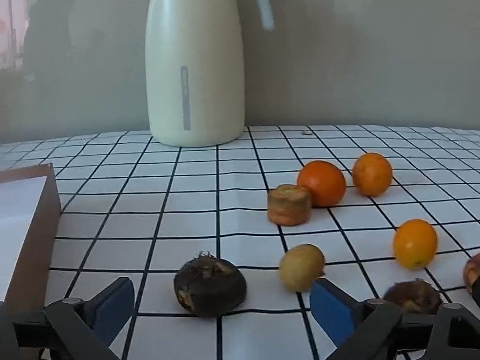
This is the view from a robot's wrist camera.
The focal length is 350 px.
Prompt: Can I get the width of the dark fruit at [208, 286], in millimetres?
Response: It's about 36 millimetres across.

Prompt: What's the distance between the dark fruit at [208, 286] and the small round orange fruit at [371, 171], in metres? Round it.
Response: About 0.19 metres.

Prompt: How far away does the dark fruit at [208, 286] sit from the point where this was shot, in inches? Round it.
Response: Around 7 inches.

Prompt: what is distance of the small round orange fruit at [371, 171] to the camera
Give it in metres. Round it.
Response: That's 0.29 metres.

